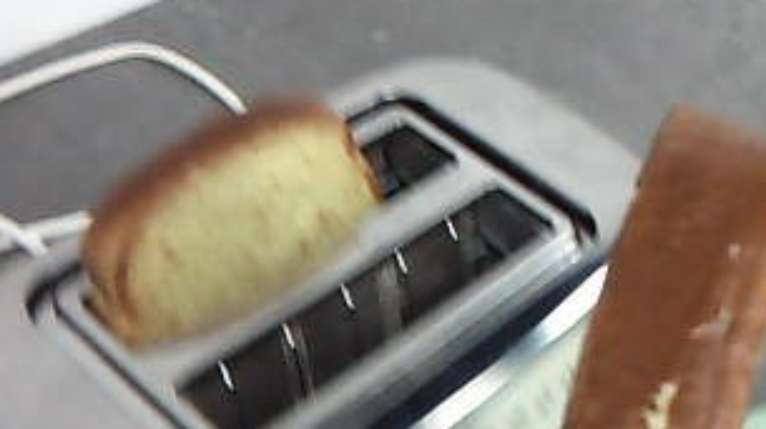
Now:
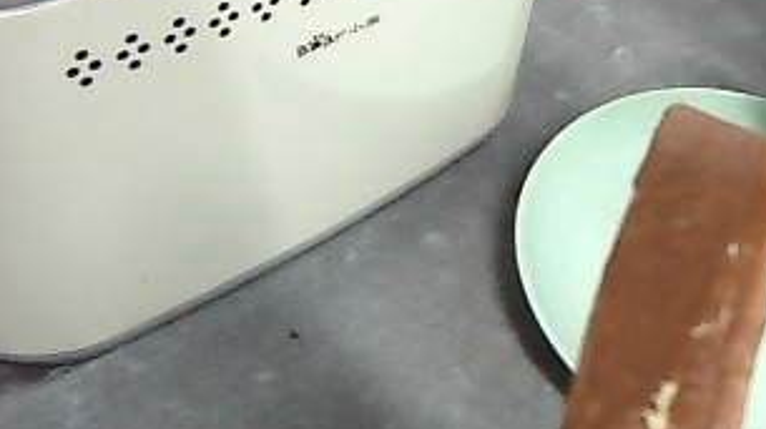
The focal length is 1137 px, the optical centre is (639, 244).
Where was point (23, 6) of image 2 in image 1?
out of view
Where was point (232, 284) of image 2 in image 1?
out of view
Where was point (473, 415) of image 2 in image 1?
out of view
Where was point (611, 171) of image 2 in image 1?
out of view
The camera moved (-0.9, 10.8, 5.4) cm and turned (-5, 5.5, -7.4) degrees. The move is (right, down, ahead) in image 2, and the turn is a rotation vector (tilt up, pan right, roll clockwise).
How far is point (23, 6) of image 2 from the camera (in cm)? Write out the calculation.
In image 1: out of view, so can't triangulate
Depth by eye ≈ 27.6 cm
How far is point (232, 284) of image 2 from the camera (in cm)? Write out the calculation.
In image 1: out of view, so can't triangulate
Depth by eye ≈ 42.6 cm
